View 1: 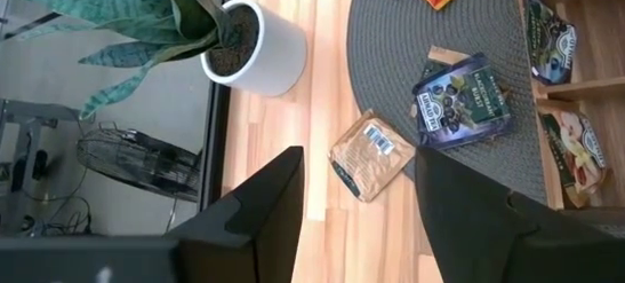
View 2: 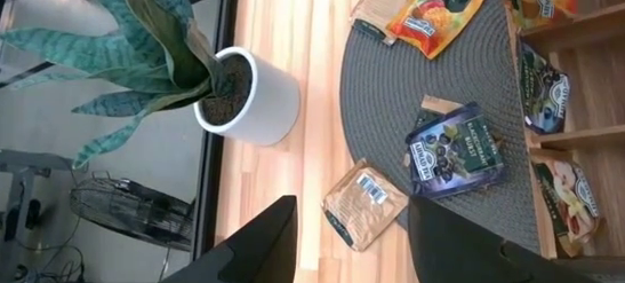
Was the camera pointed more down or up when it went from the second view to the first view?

down

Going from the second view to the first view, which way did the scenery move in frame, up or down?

up

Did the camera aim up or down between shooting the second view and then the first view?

down

